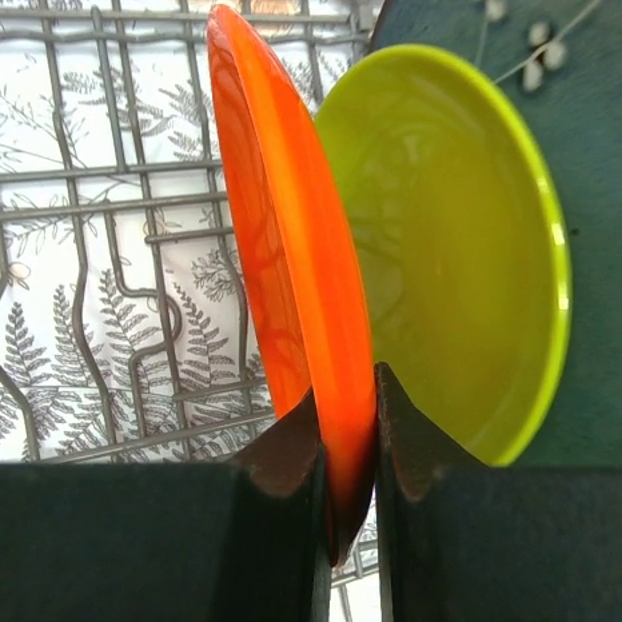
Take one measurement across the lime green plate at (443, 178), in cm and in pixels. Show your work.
Real size ≈ 12.5 cm
Edge pixels: (407, 46), (512, 458)
Size in the image = √((512 - 407)² + (458 - 46)²) = 425 px
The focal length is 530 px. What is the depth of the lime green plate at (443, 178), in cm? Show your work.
Depth = focal length · real size / size in the image = 530 · 12.5 / 425 = 15.6 cm
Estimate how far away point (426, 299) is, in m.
0.18
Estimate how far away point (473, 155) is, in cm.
14.7
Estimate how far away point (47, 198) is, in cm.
21.8
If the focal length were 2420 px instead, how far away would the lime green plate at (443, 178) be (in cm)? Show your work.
Depth = focal length · real size / size in the image = 2420 · 12.5 / 425 = 71.2 cm
